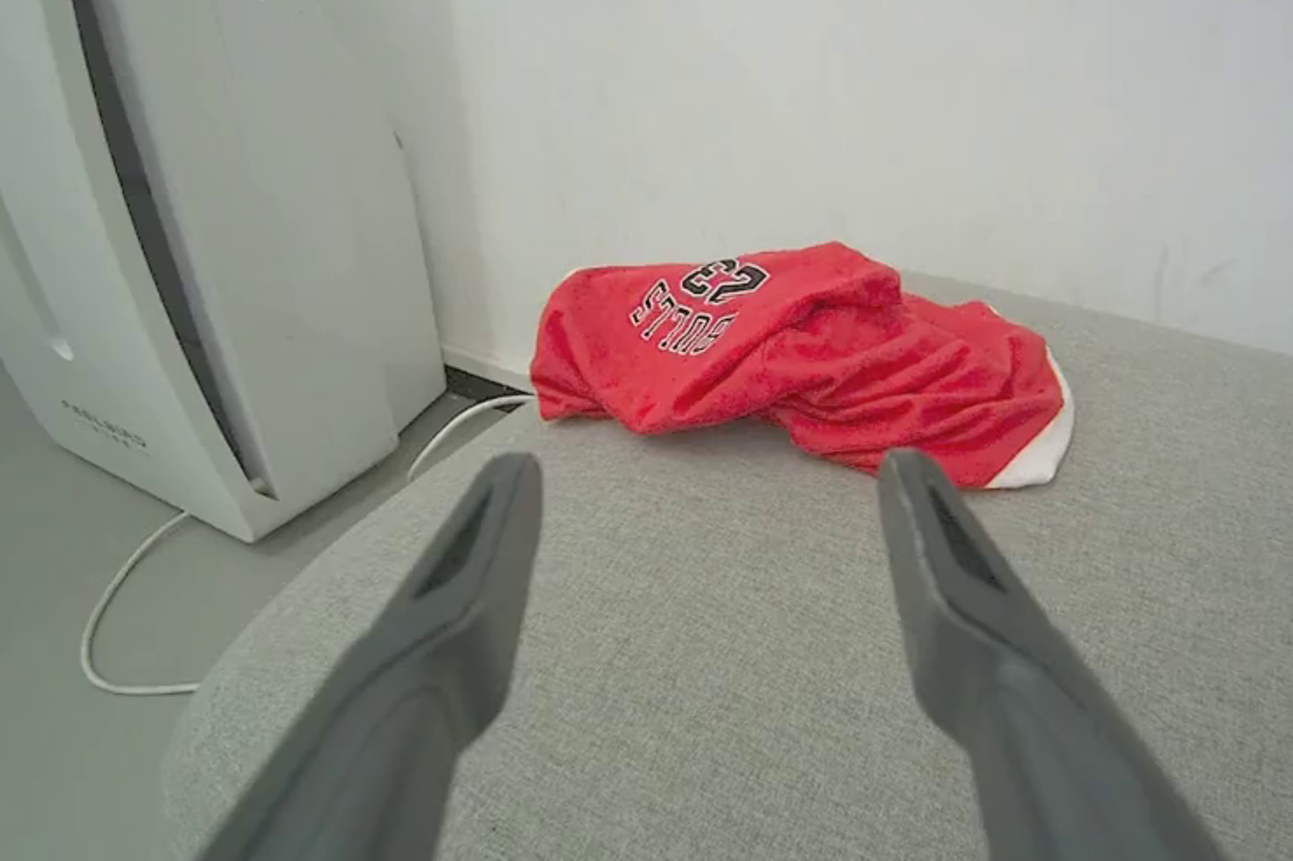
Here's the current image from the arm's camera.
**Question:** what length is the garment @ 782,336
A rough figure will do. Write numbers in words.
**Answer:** Two hundred fifty-five millimetres.

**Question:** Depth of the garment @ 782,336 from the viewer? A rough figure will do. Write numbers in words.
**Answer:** Three hundred eighty-seven millimetres.

